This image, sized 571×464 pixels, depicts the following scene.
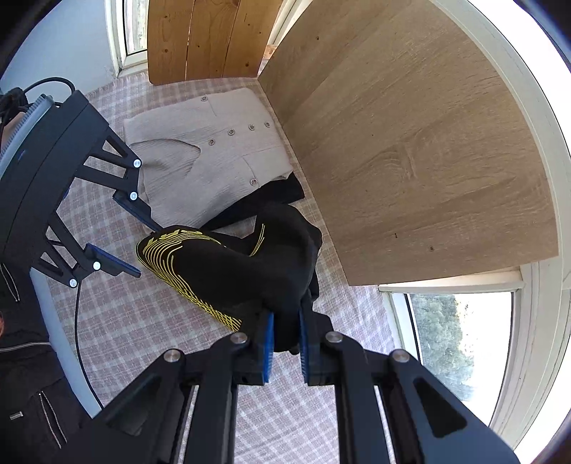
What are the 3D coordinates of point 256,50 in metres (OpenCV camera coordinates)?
(-0.073, -0.454, 0.387)

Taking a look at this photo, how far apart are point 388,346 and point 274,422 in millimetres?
329

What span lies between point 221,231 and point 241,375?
1.068 feet

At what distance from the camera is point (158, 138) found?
298mm

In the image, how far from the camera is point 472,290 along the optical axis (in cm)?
28.7

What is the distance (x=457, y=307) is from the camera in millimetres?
334

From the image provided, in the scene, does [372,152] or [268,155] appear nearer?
[372,152]

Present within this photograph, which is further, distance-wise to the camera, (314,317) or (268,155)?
(268,155)

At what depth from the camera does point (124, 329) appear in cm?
27.1

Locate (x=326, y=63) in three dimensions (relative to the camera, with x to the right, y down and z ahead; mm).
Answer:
(63, -280, 267)

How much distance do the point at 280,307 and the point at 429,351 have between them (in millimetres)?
553

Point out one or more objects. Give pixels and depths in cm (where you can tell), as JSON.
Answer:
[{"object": "checked cloth", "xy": [135, 321], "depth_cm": 28.3}, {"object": "beige cardigan", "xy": [213, 164], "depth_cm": 32.1}, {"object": "black shirt", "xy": [232, 271]}, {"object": "wooden board", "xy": [410, 142], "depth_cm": 22.0}]

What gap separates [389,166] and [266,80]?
0.346 meters

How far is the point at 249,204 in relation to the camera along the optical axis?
15.24 inches

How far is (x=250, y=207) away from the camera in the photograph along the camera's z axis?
0.387 m

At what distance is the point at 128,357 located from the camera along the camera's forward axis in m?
0.263

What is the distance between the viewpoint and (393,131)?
233mm

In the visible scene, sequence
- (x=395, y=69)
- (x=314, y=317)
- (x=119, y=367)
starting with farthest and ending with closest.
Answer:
(x=119, y=367), (x=395, y=69), (x=314, y=317)
